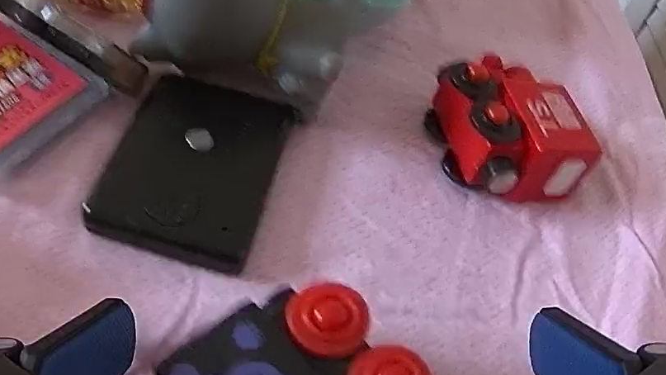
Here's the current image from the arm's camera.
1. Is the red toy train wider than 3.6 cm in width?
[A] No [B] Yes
B
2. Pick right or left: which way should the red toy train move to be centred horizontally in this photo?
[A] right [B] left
B
